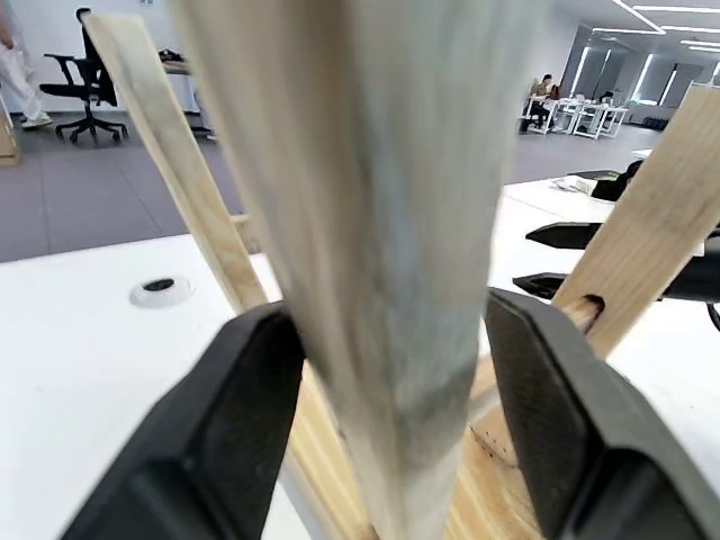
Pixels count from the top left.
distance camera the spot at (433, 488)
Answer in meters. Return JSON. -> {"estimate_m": 0.098}
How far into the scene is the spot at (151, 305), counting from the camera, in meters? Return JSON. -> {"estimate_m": 0.339}
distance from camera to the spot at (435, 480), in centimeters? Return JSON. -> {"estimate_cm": 9.7}
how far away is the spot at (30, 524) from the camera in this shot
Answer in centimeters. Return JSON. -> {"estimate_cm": 17.9}
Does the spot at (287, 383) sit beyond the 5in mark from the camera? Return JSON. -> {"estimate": false}
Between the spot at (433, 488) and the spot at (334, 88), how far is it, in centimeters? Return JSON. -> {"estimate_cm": 10.2}
